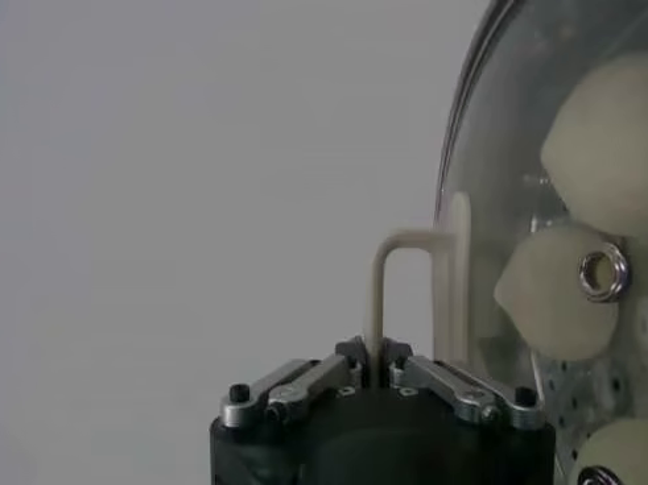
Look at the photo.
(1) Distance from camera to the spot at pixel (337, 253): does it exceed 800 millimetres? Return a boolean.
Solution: false
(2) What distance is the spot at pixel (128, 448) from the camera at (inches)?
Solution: Around 17.7 inches.
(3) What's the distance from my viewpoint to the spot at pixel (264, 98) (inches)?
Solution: The camera is 18.3 inches from the spot at pixel (264, 98).
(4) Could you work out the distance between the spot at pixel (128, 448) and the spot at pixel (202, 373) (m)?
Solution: Roughly 0.106 metres in a straight line.
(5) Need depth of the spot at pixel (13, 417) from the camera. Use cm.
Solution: Somewhere near 45.5 centimetres.
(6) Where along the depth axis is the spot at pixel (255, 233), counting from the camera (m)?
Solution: Close to 0.458 metres.
